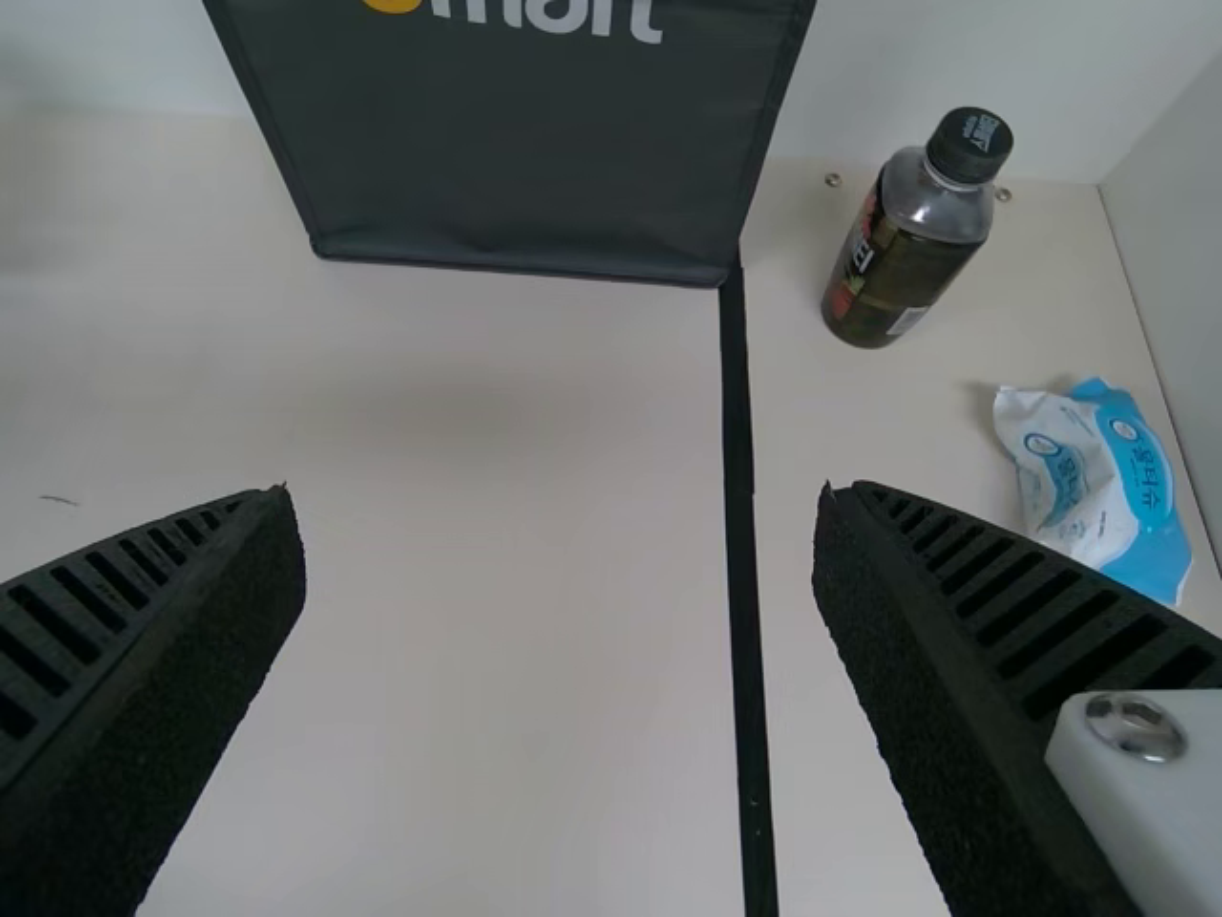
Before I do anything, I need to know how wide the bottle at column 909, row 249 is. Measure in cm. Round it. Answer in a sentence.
For the bottle at column 909, row 249, the width is 7 centimetres.
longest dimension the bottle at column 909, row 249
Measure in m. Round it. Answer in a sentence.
The object referred to as the bottle at column 909, row 249 is roughly 0.16 metres long.
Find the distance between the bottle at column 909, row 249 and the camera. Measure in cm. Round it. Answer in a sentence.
The bottle at column 909, row 249 sits 43 centimetres from the camera.
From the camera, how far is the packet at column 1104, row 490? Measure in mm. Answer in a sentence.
The estimated depth of the packet at column 1104, row 490 from the camera is 420 millimetres.
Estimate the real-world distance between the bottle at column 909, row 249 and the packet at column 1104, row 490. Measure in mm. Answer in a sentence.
The estimated distance from the packet at column 1104, row 490 to the bottle at column 909, row 249 is 175 millimetres.
